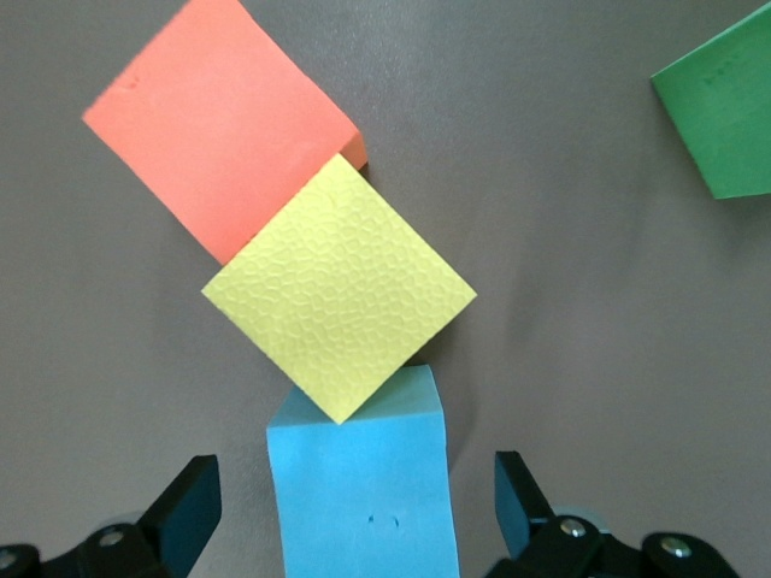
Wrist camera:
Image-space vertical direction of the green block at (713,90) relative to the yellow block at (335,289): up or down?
up
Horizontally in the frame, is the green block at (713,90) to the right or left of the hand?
right
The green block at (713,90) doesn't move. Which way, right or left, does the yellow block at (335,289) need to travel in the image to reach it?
right
